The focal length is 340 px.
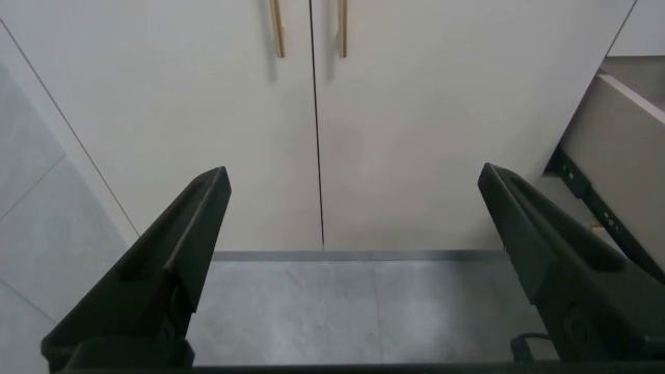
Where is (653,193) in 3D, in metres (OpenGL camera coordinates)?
(0.415, -0.003, -0.432)

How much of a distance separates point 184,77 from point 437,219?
0.550m

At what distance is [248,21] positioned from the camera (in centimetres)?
44.8

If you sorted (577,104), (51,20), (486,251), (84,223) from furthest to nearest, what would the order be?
(486,251) → (84,223) → (577,104) → (51,20)

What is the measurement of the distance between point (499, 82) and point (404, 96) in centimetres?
14.2

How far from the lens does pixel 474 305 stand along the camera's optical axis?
0.816 m

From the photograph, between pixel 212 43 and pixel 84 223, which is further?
pixel 84 223

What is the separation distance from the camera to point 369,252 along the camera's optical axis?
90.8 centimetres

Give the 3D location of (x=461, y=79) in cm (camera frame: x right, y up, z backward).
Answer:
(19.6, 16.8, -50.6)

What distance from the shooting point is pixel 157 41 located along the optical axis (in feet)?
1.522

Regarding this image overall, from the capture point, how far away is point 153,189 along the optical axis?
0.656 meters

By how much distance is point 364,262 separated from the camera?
912 millimetres

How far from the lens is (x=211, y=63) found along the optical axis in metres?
0.487

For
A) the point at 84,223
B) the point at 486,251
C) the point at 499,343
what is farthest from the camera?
the point at 486,251

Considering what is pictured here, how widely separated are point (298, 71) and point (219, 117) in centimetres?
15.3

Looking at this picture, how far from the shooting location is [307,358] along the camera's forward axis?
28.70 inches

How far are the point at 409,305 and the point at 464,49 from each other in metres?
0.595

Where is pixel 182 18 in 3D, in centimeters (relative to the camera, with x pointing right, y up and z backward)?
(-19.6, 22.9, -44.4)

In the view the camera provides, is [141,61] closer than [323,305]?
Yes

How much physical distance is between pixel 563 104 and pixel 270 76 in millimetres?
463

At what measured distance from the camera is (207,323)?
31.44 inches

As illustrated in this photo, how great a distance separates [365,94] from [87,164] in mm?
513

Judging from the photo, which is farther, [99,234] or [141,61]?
[99,234]
